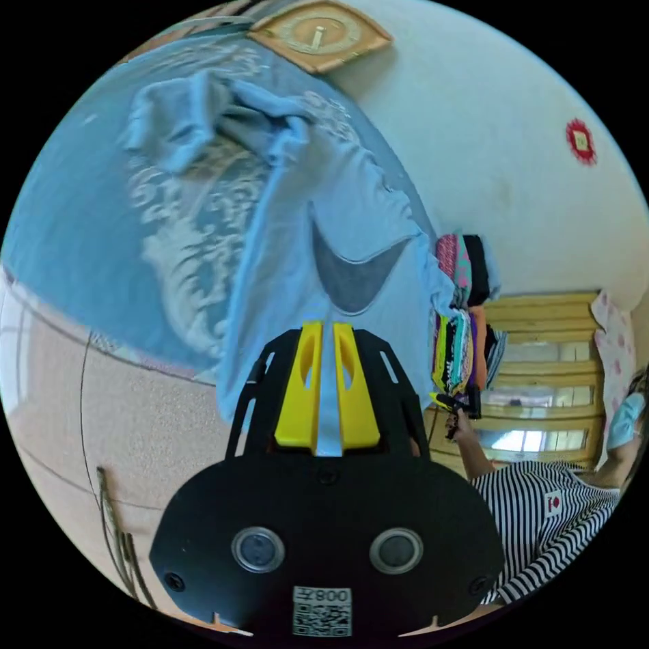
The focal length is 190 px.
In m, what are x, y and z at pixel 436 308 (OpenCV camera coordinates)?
(0.635, -0.096, 0.987)

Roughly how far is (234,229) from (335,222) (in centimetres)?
24.0

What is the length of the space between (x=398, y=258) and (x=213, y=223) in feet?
1.944

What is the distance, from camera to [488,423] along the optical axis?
1.357m

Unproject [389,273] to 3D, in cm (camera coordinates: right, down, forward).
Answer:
(20.3, -16.1, 57.6)

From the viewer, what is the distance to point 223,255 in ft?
0.775

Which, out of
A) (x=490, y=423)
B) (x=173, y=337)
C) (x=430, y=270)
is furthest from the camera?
(x=490, y=423)

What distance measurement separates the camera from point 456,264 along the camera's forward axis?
102.9 cm

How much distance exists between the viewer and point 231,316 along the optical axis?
0.798 feet

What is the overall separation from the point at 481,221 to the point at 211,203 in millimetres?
1595

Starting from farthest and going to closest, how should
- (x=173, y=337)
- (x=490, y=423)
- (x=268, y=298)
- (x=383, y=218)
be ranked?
(x=490, y=423) > (x=383, y=218) > (x=268, y=298) > (x=173, y=337)

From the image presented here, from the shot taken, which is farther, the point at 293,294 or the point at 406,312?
the point at 406,312

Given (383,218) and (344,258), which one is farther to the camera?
(383,218)

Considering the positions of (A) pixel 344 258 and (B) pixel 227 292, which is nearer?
(B) pixel 227 292

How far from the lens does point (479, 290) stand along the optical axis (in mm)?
940

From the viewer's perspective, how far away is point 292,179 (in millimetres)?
323

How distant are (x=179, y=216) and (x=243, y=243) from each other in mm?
103

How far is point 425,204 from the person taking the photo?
3.440 ft

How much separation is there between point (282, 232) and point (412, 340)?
616 mm

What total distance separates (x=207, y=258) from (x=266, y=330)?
0.132 m

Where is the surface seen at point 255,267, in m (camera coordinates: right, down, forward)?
(-0.103, -0.086, 0.274)

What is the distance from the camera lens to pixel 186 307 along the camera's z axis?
0.202 m

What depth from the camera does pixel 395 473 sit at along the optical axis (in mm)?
45
